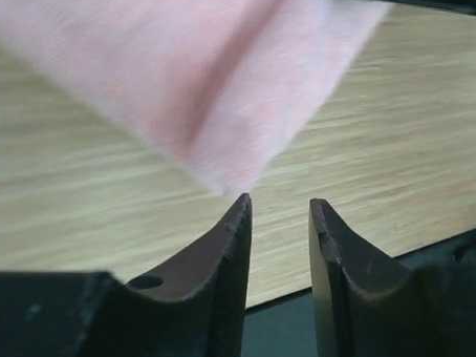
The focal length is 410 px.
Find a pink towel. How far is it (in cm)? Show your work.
Pixel: (185, 17)
Edges: (11, 47), (360, 47)
Size in pixels = 360 − 11 = 349 px
Physical size ≈ 18.7 cm
Distance from the camera = focal length × physical size / size in pixels = 410 × 18.7 / 349 = 22.0 cm
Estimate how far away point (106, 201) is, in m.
0.233
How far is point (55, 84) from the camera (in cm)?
20.6
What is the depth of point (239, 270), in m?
0.107
